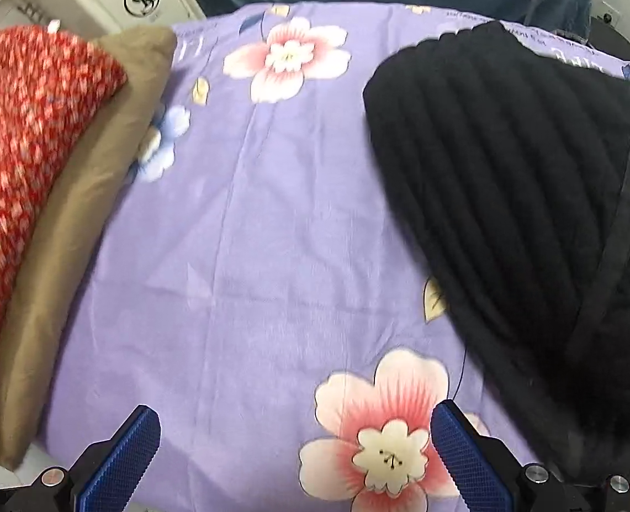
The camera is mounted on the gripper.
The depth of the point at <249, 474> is 9.5 inches.
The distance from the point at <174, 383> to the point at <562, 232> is 12.6 inches.
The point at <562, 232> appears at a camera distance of 5.9 inches.
